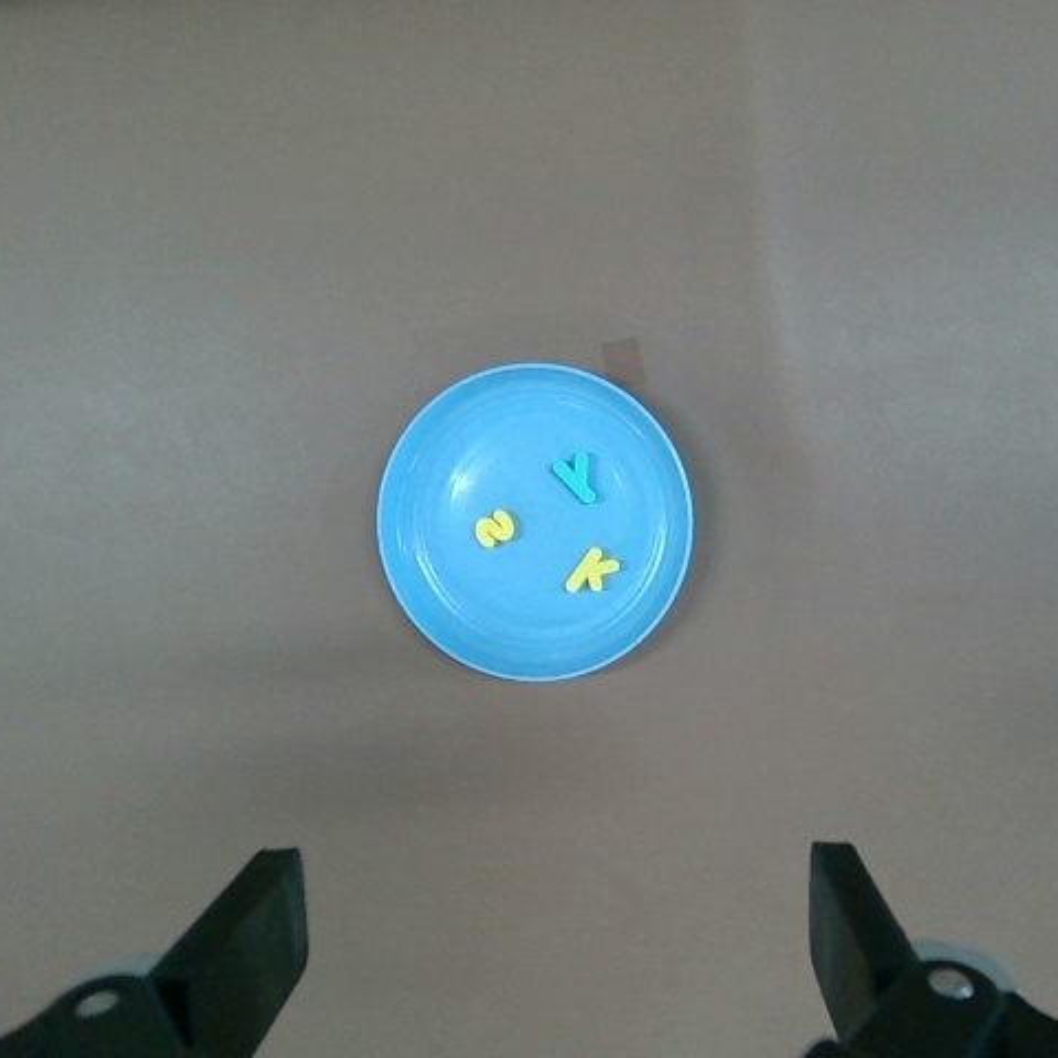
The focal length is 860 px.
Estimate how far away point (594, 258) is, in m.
0.544
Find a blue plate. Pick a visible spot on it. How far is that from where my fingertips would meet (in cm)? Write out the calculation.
Where the fingertips would meet: pixel (561, 862), depth ≈ 16.4 cm
Blue plate: pixel (479, 452), depth ≈ 54.8 cm
Ahead = object depth - fingertip depth = 54.8 - 16.4 = 38.4 cm
Right of the fingertips ≈ -7.7 cm
Down from the fingertips ≈ -11.7 cm
Straight-line distance = √(ahead² + right² + down²) = √(38.4² + (-7.7)² + (-11.7)²) = 40.9 cm
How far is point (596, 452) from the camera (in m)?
0.545
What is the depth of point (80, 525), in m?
0.574
